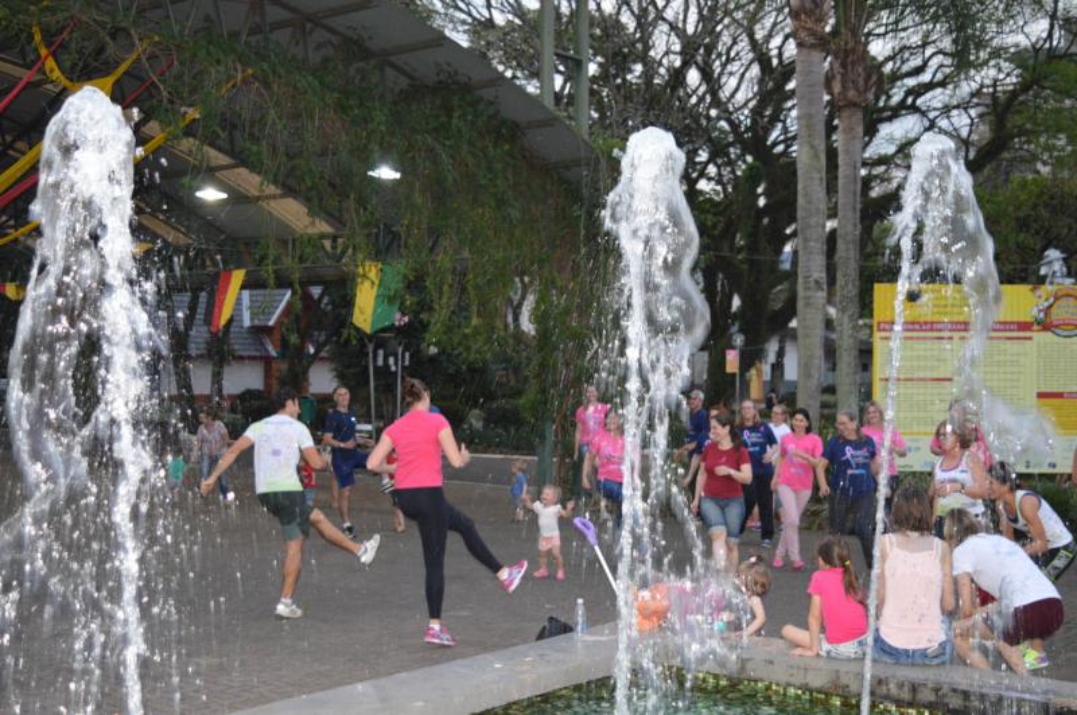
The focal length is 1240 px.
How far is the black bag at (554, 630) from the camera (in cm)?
756.6
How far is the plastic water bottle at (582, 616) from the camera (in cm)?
741.0
